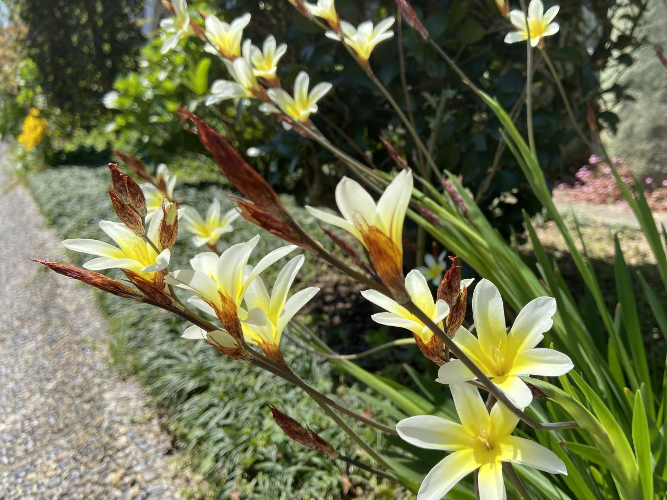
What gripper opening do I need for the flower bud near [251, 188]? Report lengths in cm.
roughly 1.1 centimetres
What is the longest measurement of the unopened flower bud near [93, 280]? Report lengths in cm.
3.9 centimetres end to end.
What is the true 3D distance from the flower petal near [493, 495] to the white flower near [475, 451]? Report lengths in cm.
I'd say 2.0 centimetres.
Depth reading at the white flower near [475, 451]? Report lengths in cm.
Estimated at 22.3 centimetres.
